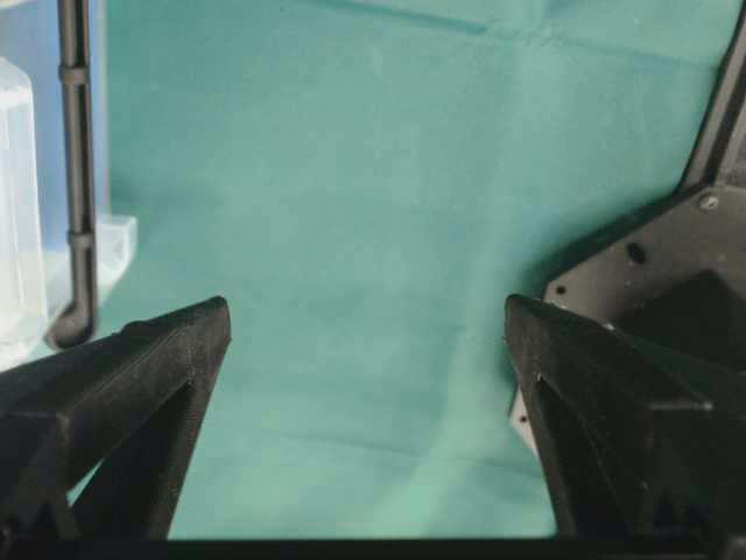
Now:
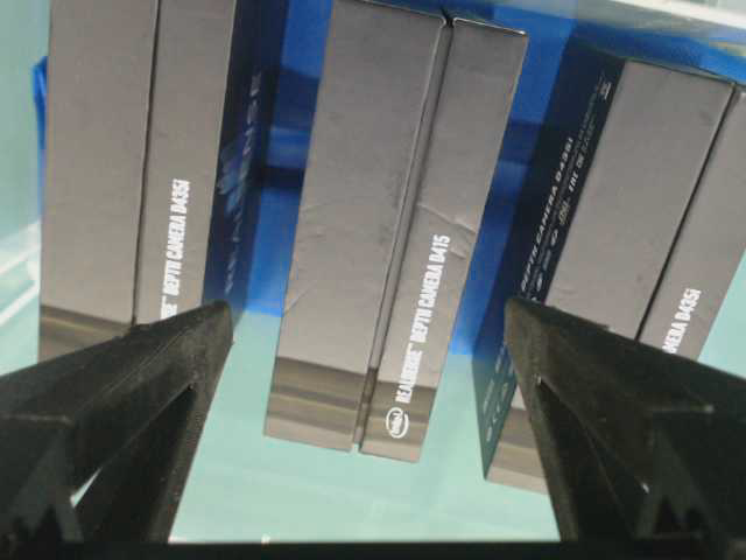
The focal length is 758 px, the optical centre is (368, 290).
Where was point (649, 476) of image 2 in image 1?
on the gripper
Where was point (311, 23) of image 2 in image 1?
out of view
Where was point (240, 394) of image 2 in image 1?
out of view
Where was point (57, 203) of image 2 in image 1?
out of view
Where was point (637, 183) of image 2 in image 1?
out of view
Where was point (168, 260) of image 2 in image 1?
out of view
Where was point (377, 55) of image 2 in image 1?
out of view
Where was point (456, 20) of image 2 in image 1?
out of view
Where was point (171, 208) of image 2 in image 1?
out of view
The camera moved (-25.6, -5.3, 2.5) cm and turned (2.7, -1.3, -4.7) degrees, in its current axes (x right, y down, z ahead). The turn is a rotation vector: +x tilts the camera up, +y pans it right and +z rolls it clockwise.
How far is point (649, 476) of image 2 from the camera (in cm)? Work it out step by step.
Same point in image 1: it moves with the camera, so can't triangulate
Depth ≈ 9.3 cm
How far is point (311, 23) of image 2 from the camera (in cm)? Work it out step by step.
Same point in image 1: out of view, so can't triangulate
Depth ≈ 29.2 cm
